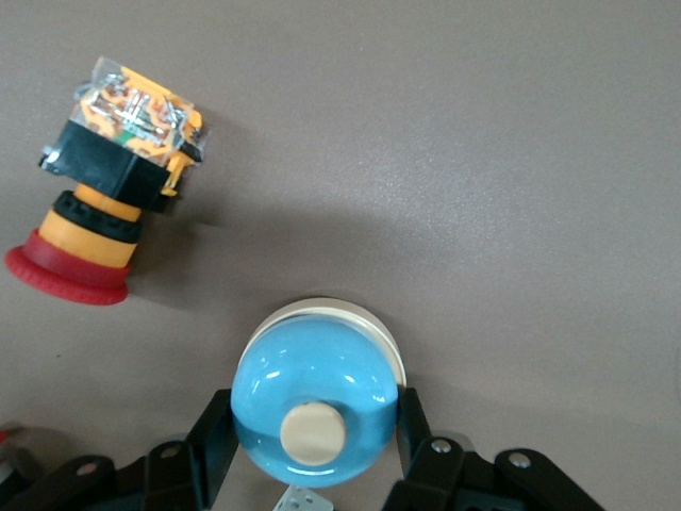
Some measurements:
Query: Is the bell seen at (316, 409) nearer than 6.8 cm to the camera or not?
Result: nope
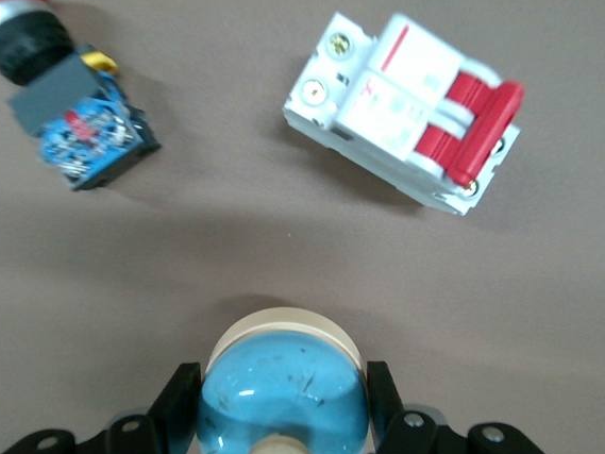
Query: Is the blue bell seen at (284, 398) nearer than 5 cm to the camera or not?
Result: nope
